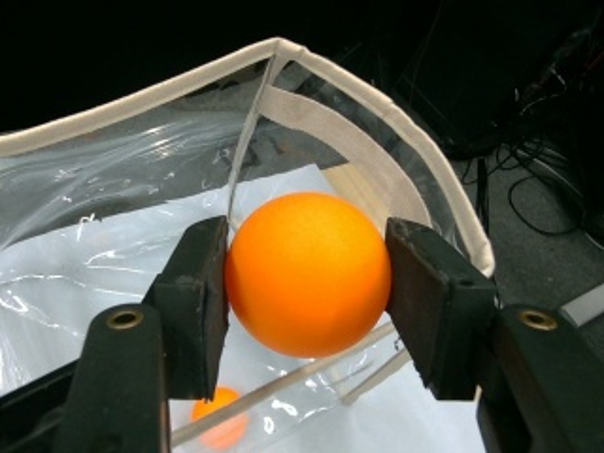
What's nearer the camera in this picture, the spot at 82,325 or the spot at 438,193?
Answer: I'd say the spot at 438,193.
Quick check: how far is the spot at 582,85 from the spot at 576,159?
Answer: Around 0.26 metres, point to point.
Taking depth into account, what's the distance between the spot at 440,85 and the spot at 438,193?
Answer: Around 1.40 metres.
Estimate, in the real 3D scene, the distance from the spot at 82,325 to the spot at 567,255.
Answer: Just about 1.52 metres.
